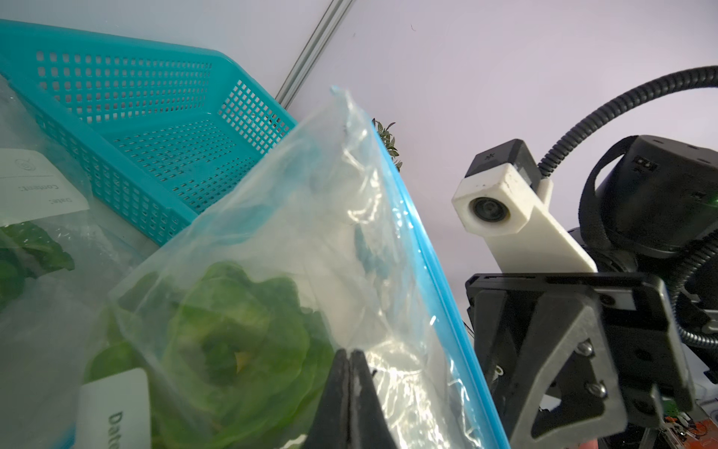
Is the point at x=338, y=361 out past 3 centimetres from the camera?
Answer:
Yep
